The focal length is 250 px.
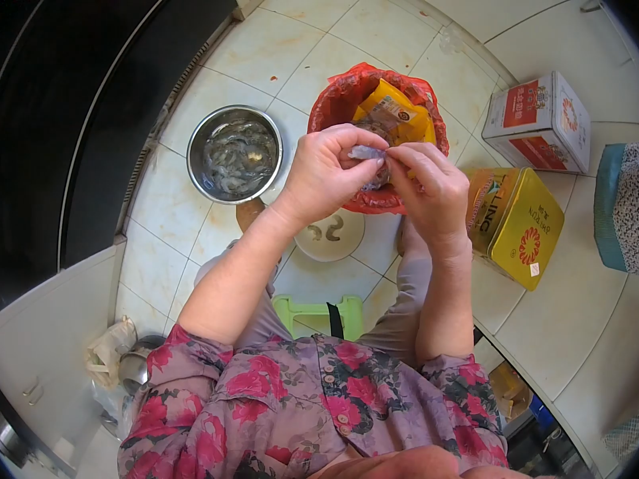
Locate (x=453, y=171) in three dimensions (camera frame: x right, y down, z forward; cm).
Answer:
(12.7, -6.5, 20.3)

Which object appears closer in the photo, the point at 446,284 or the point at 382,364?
the point at 446,284

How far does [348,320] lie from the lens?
707mm

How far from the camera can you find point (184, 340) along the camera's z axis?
0.24 m

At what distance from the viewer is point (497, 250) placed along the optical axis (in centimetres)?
42.0

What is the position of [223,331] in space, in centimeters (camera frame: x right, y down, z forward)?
(-11.5, 10.9, 26.4)

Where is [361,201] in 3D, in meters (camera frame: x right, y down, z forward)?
(0.077, -0.070, 0.444)

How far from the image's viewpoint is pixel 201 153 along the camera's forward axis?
0.64 meters

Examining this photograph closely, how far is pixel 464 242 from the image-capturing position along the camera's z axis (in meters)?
0.24

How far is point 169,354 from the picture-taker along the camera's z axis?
0.669 feet

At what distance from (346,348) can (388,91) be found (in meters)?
0.45

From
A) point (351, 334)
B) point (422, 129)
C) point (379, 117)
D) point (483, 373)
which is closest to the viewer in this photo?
point (483, 373)

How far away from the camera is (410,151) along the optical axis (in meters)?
0.21

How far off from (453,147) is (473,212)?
0.31 meters

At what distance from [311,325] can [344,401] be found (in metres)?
0.61

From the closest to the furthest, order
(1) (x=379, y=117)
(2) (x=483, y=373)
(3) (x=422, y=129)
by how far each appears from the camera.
(2) (x=483, y=373)
(3) (x=422, y=129)
(1) (x=379, y=117)

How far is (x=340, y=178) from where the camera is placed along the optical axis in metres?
0.22

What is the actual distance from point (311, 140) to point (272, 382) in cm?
25.2

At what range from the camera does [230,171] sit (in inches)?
26.40

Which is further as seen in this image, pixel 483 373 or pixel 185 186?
pixel 185 186

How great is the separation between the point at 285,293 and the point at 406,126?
623mm

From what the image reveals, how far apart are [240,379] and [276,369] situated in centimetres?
5.9
